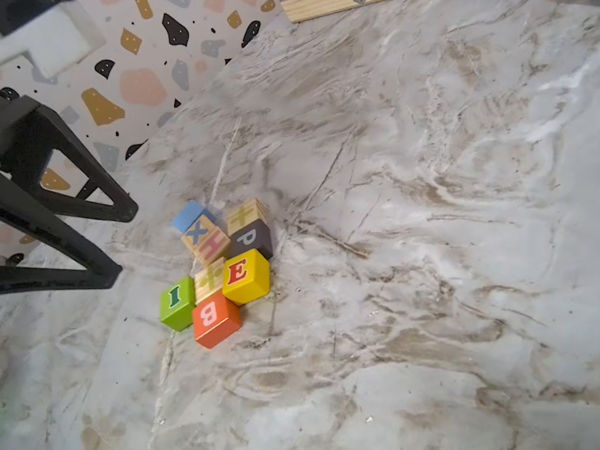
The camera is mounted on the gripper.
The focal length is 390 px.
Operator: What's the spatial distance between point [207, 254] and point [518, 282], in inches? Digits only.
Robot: 9.3
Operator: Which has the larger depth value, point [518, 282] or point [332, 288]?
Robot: point [332, 288]
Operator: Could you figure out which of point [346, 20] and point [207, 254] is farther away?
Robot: point [346, 20]
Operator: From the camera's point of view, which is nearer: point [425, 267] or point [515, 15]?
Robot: point [425, 267]
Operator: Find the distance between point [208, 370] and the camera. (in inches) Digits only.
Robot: 10.8
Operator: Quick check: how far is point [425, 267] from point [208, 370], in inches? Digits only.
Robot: 6.5
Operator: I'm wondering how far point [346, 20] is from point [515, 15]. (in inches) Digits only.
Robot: 8.4
